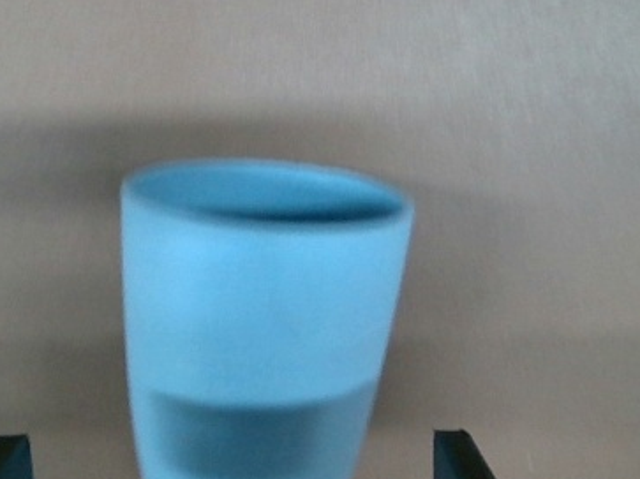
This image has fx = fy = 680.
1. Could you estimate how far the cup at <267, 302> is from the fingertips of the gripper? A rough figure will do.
About 4 centimeters.
